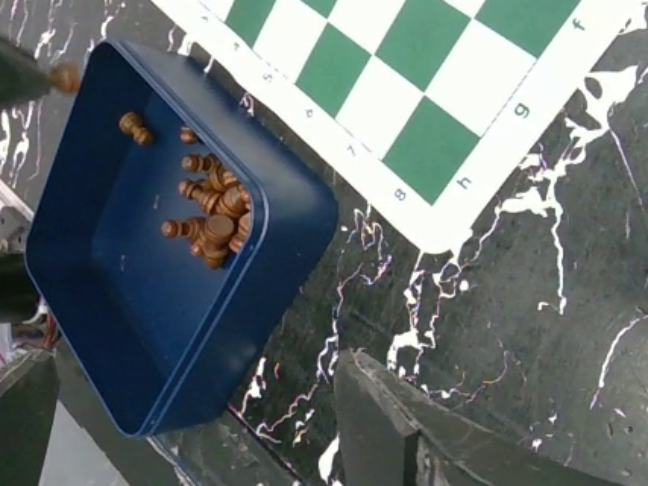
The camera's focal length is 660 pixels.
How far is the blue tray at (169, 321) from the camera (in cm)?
42.8
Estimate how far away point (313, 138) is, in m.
0.354
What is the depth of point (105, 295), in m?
0.498
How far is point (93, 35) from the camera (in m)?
0.511
